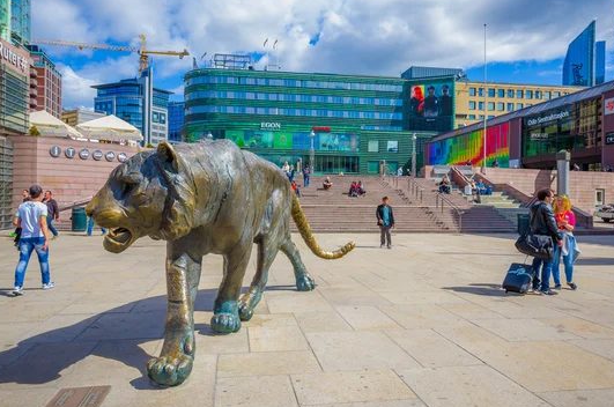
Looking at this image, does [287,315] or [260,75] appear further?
[260,75]

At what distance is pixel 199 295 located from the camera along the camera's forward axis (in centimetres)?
680

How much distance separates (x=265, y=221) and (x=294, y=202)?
4.03 ft

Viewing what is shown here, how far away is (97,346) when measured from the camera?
14.6 feet

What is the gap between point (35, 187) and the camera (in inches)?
284

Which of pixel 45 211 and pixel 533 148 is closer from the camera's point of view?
pixel 45 211

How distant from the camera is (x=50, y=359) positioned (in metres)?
4.07

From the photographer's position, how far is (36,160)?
20543 mm

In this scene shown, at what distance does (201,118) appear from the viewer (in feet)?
213

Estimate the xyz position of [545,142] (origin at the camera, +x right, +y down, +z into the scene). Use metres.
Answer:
(23.45, -5.99, 44.02)

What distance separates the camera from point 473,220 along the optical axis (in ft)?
76.0

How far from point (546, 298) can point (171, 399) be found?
6.00 metres

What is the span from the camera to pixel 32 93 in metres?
47.2

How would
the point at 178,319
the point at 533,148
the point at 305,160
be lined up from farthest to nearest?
the point at 305,160 > the point at 533,148 > the point at 178,319

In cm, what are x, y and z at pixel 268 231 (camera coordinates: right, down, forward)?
(-46, 34, 530)

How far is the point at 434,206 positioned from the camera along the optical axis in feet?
85.8

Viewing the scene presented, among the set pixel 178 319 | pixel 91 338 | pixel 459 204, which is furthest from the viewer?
pixel 459 204

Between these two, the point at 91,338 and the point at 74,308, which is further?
the point at 74,308

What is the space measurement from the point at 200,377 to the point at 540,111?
4851 cm

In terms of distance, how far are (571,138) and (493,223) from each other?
25.5m

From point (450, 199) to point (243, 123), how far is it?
41.9 metres

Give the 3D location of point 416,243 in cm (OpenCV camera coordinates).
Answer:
(396, 143, 1610)

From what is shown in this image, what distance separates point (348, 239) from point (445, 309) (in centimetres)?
1126
